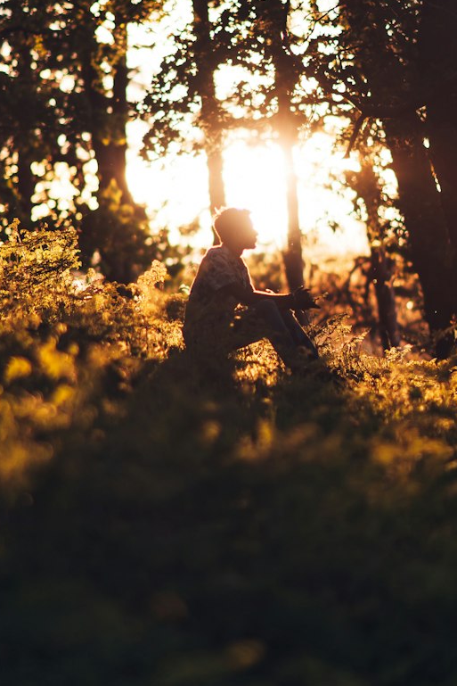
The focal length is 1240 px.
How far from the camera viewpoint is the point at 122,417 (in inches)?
265

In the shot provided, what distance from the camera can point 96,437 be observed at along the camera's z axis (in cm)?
624

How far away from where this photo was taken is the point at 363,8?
16.9m

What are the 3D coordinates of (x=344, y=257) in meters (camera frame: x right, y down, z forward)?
(3.11, -2.30, 33.21)

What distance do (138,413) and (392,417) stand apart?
92.8 inches

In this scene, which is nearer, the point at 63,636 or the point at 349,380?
the point at 63,636

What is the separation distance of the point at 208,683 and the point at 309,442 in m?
2.52

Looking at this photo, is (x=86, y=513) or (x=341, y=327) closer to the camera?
(x=86, y=513)

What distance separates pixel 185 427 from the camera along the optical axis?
666 centimetres

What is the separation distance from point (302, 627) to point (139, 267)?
2125cm

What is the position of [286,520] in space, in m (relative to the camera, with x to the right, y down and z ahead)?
(0.25, 0.77, 5.46)

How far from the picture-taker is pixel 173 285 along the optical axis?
22783 millimetres

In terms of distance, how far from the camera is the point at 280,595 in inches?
194

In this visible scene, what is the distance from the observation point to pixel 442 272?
19622 millimetres

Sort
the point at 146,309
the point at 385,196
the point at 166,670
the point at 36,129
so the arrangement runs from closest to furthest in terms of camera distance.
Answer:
the point at 166,670 → the point at 146,309 → the point at 385,196 → the point at 36,129

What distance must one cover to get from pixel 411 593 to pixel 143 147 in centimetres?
1409

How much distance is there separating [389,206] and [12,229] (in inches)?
373

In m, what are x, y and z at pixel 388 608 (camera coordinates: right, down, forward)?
(0.65, 1.08, 5.11)

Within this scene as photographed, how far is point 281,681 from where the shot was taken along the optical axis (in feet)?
14.8

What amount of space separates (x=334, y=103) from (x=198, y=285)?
7178 mm

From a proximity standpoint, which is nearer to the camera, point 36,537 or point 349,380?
point 36,537

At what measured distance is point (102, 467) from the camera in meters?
5.70

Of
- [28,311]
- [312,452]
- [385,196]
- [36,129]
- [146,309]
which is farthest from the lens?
[36,129]
